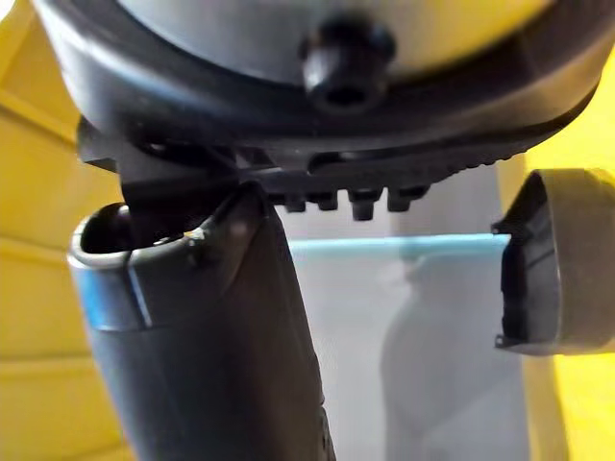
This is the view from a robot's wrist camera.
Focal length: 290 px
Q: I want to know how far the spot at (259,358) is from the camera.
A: about 6.9cm
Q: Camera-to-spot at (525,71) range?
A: about 5.3cm
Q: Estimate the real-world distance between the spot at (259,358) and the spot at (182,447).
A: about 2.8cm
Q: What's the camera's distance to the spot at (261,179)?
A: about 8.5cm
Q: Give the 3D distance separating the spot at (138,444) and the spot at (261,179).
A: about 7.3cm
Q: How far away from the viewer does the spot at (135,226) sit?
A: about 7.1cm
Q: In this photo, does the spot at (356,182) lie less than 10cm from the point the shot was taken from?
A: yep
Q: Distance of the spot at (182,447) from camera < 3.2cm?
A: nope
